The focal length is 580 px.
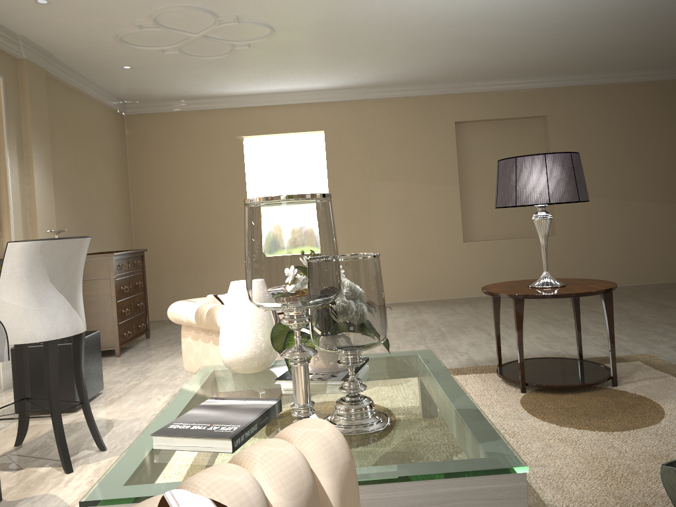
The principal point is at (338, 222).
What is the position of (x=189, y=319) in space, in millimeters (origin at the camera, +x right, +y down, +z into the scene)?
(-768, 506, 3028)

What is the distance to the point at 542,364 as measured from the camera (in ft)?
10.6

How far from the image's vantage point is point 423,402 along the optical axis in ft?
18.8

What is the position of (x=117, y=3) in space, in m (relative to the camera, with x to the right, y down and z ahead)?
(-1.37, -1.36, 3.63)

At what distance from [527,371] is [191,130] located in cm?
457

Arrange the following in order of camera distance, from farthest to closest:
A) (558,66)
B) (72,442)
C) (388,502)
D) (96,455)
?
(558,66), (72,442), (96,455), (388,502)

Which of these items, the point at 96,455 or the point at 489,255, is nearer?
the point at 96,455

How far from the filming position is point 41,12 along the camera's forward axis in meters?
3.70

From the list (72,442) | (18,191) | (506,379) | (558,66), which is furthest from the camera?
(558,66)

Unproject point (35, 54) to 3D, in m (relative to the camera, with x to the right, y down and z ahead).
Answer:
(-2.25, -1.25, 4.35)

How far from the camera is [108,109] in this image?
5924 mm

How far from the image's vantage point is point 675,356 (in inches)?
134

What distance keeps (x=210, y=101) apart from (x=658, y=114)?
195 inches

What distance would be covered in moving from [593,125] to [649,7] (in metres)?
2.20

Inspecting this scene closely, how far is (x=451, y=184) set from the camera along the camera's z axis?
644cm

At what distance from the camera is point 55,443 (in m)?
2.69

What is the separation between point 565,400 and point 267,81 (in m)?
4.19

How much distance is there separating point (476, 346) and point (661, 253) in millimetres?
3618

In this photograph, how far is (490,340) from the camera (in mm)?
4199

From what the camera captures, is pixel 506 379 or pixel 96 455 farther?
pixel 506 379

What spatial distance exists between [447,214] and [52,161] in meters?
3.93

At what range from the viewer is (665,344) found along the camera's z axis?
3721 mm

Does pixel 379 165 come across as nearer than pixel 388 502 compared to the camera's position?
No
